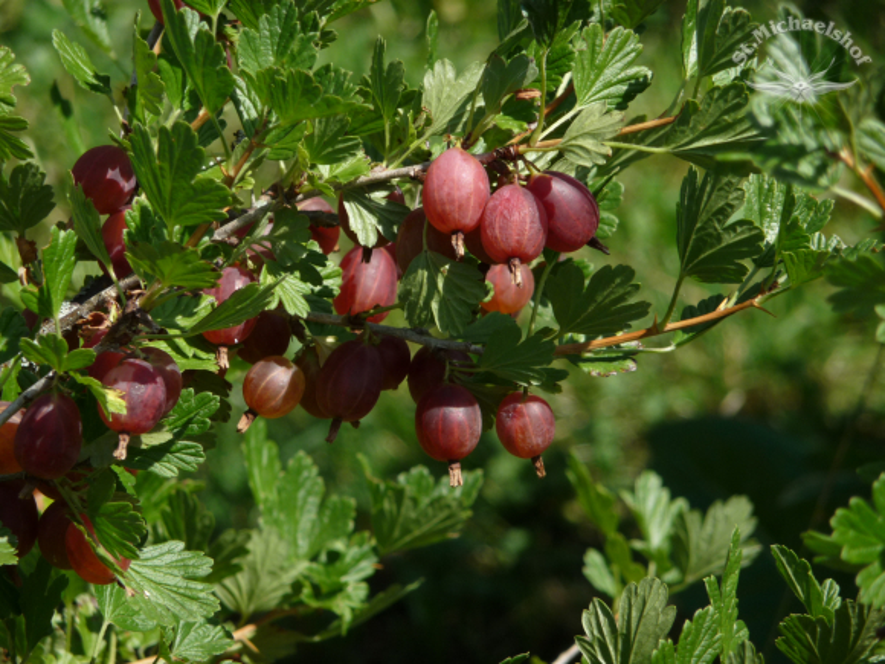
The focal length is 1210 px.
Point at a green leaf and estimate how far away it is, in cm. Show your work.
Pixel: (728, 600)
Edge pixels: (724, 660), (734, 528)
Span in pixels = sqrt((734 - 724)^2 + (660 - 528)^2) = 132 px
Actual span: about 3.3 cm
Depth = focal length * actual span / span in pixels = 1210 * 3.3 / 132 = 30.2 cm
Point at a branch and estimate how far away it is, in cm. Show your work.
Pixel: (653, 330)
Edge pixels: (554, 353), (760, 306)
Span in pixels = sqrt((760 - 554)^2 + (353 - 306)^2) = 211 px
Actual span: about 5.5 cm
Depth = focal length * actual span / span in pixels = 1210 * 5.5 / 211 = 31.5 cm
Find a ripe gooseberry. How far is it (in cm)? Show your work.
Pixel: (455, 194)
Edge pixels: (455, 254), (456, 147)
Span in pixels = sqrt((456 - 455)^2 + (254 - 147)^2) = 107 px
Actual span: about 2.5 cm
Depth = focal length * actual span / span in pixels = 1210 * 2.5 / 107 = 28.3 cm
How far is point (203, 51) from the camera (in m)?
0.27
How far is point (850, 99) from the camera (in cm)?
25.5
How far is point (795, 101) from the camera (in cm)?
26.3
